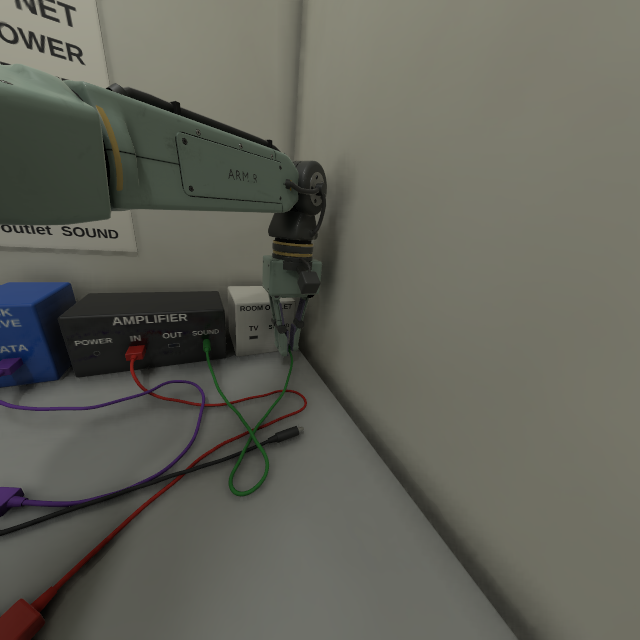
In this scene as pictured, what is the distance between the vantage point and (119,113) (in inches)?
5.65

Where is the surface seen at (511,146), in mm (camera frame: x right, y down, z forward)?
(132, -119, 167)

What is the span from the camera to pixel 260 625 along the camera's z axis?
0.16 m

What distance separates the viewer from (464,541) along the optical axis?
0.22 metres

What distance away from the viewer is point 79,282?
0.44 metres

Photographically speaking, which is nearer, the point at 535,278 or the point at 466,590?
the point at 535,278

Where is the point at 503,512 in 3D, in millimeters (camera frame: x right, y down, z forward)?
(143, 150, 188)

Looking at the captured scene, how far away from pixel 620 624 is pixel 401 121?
1.321ft

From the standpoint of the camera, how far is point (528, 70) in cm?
15.6

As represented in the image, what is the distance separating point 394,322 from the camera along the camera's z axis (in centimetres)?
28.0

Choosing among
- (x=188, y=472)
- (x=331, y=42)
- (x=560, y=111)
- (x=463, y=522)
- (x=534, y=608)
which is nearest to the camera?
(x=560, y=111)

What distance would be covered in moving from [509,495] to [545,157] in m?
0.24

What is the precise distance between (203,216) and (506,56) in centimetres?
48.2

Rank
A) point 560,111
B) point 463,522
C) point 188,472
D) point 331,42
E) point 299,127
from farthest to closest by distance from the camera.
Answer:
point 299,127 → point 331,42 → point 188,472 → point 463,522 → point 560,111

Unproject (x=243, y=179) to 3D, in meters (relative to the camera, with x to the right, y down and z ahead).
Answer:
(-0.073, -0.135, 0.232)

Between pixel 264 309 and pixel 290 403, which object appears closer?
pixel 290 403

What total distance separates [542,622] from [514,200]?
296mm

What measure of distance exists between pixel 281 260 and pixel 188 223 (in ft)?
0.85

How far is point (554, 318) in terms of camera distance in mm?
153

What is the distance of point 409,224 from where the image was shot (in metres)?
0.25

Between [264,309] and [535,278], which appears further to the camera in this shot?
[264,309]

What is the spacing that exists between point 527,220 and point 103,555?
0.40 metres

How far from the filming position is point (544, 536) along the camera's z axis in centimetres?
16.6
